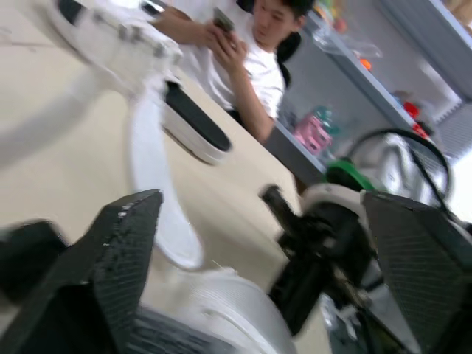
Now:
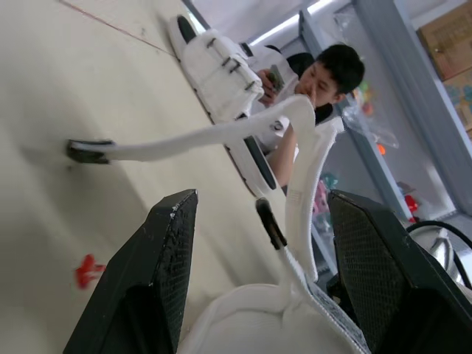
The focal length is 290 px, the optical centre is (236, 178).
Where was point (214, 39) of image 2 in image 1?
[102, 11]
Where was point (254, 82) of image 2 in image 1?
[160, 44]
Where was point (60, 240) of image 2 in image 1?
out of view
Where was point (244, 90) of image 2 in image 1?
[155, 56]
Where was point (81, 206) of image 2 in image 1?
out of view
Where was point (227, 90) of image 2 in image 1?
[138, 63]
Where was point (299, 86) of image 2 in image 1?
[255, 25]
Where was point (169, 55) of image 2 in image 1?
[58, 47]
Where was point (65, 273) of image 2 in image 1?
out of view
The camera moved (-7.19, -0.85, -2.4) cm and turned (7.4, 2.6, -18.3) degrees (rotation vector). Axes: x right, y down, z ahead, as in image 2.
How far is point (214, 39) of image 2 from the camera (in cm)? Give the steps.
Same point in image 1: (102, 11)
Lens distortion: small
Corrected for the turn = (102, 11) rotated by (-7.4, -2.6, 18.3) degrees = (147, 22)
Shift in x = 147 − 214 = -67 px
Pixels from centre = 147 − 236 = -89 px
Depth = (focal length × move right − pixels from centre × move ahead) ÷ shift = (290 × (-7.19) − (-89) × (-2.4)) ÷ (-67) = (-2085.1 − 213.6) ÷ (-67) = -2298.7 ÷ (-67) = 34.3 cm
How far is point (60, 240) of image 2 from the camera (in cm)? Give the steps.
Same point in image 1: out of view, so can't triangulate
Depth ≈ 8.9 cm
